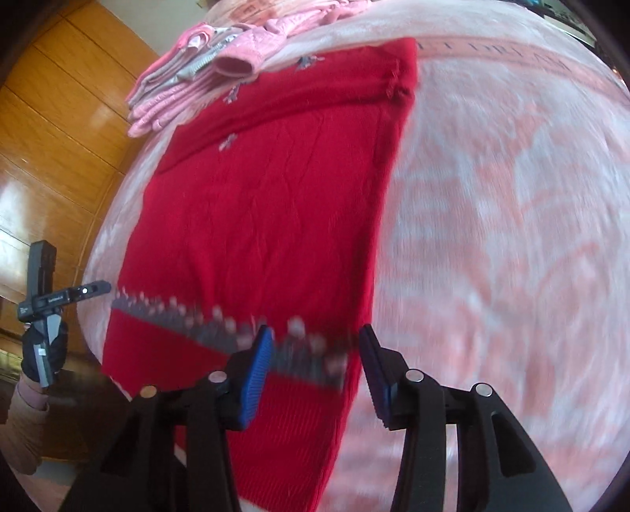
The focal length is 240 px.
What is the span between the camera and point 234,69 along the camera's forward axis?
1.289 ft

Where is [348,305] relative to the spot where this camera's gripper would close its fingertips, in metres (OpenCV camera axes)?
(0.019, -0.015, 0.011)

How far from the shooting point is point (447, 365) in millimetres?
110

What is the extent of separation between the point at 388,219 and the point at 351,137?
9.3cm

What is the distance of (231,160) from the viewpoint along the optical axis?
0.252 meters

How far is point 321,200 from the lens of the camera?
0.178 m

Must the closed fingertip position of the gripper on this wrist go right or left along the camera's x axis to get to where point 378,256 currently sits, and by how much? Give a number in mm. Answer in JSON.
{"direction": "right", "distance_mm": 39}

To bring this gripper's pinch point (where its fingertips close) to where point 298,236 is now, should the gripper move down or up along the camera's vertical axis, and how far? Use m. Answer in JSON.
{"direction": "up", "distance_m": 0.060}

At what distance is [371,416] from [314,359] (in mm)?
49

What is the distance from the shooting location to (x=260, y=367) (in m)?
0.096

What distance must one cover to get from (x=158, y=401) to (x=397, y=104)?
0.888ft

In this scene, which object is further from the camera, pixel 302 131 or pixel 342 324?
pixel 302 131

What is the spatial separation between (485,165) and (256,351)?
193mm

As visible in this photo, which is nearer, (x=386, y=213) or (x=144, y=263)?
(x=386, y=213)

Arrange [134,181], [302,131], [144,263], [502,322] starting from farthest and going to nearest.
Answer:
[134,181] → [144,263] → [302,131] → [502,322]

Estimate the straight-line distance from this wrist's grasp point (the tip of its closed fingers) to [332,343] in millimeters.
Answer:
14

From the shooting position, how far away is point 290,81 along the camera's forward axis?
26.8cm

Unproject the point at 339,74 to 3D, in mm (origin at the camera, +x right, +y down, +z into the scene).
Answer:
(31, -251, 236)

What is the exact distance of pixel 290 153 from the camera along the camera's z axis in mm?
214

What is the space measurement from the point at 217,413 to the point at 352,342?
8.6 cm

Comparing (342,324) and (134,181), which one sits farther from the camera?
(134,181)

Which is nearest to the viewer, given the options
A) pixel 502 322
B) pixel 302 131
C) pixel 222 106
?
pixel 502 322

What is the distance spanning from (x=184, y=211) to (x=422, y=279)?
27.3cm

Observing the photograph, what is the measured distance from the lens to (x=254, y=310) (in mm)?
170

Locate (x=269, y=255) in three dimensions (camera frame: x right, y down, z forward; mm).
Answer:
(-35, -10, 180)

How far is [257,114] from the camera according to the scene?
0.262 metres

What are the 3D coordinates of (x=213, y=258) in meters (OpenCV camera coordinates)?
(-0.093, -0.009, 0.207)
